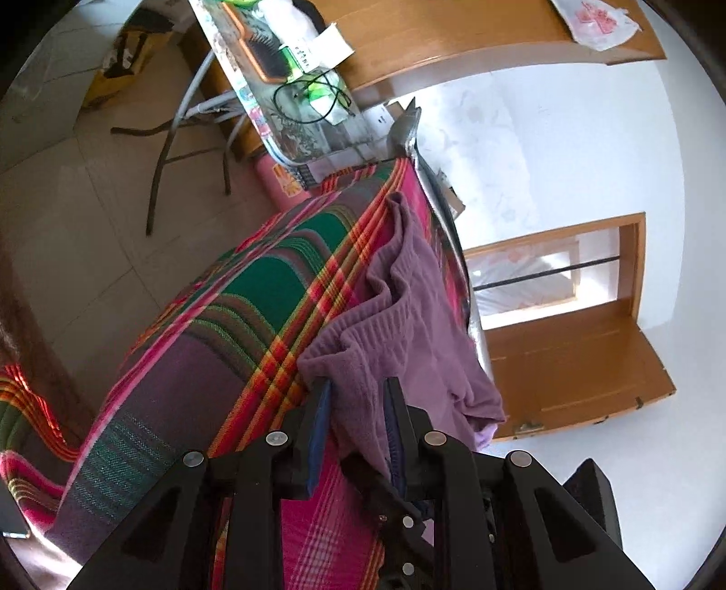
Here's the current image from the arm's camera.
Operator: Estimate the distance from the camera to the white wall @ (568, 149).
Robot: 1012 millimetres or so.
Operator: Estimate the distance from the camera to the surface at (408, 84).
Robot: 887 millimetres or so.
Operator: Estimate the distance from the camera to the surface at (297, 341).
Robot: 136 millimetres or so.
Operator: Estimate the distance from the camera to the surface at (282, 126).
Robot: 361 millimetres or so.
Operator: Estimate the distance from the camera to the surface at (301, 238).
Robot: 162 millimetres or so.
Operator: Estimate the distance from the camera to the surface at (393, 371).
Robot: 181 millimetres or so.
